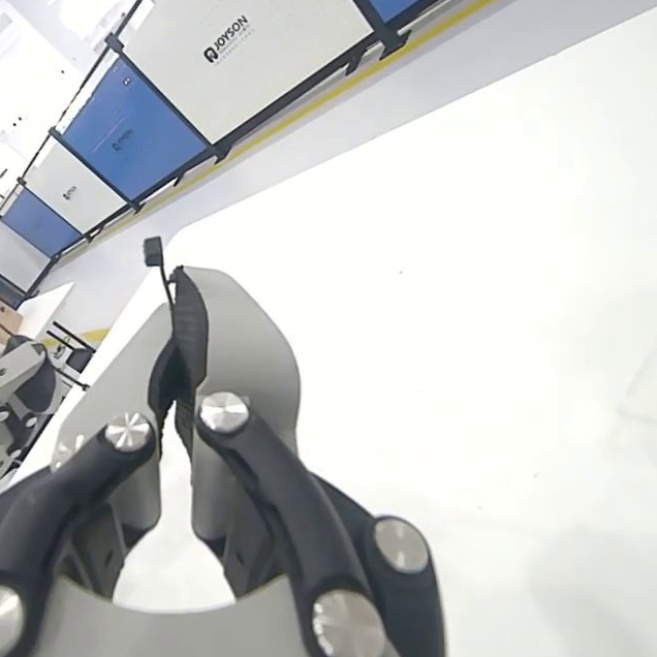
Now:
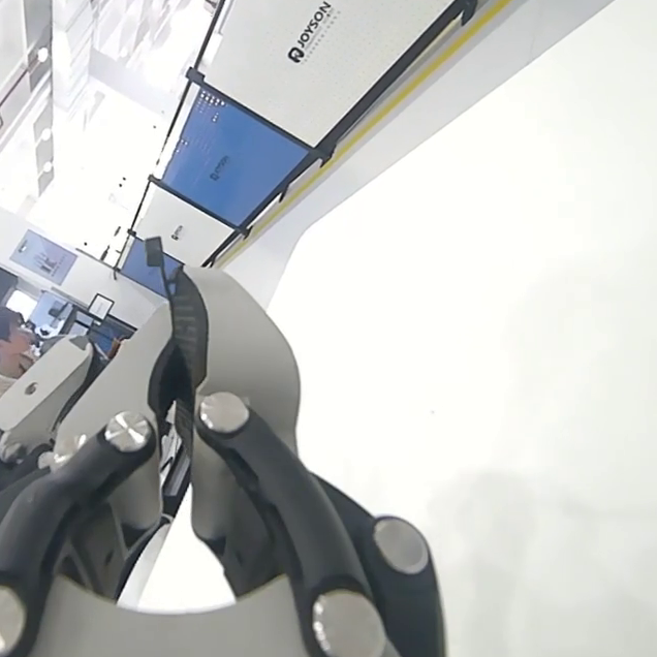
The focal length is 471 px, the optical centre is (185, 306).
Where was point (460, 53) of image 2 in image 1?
[337, 99]
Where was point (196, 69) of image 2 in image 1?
[118, 36]
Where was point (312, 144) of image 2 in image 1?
[211, 141]
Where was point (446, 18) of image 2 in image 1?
[335, 65]
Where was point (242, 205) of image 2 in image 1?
[138, 181]
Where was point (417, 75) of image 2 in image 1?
[303, 105]
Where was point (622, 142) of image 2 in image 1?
[342, 238]
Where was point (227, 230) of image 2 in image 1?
[120, 202]
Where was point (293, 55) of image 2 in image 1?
[209, 54]
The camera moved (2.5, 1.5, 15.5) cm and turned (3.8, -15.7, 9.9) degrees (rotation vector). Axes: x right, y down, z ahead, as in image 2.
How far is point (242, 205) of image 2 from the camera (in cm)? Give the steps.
In image 1: (138, 181)
Lens distortion: small
Without the rotation = (138, 181) rotated by (-3.8, 15.7, -9.9) degrees = (249, 212)
Shift in x = 249 − 242 = 7 px, too small to triangulate
Depth ≈ 411.5 cm
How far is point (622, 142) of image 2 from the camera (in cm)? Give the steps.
In image 1: (342, 238)
Lens distortion: small
Without the rotation = (342, 238) rotated by (-3.8, 15.7, -9.9) degrees = (487, 221)
Shift in x = 487 − 622 = -135 px
Pixels from centre = 487 − 185 = 302 px
Depth = (focal length × move right − pixels from centre × move ahead) / shift = (471 × 2.5 − 302 × 15.5) / (-135) = (1177.5 − 4681) / (-135) = -3503.5 / (-135) = 26.0 cm
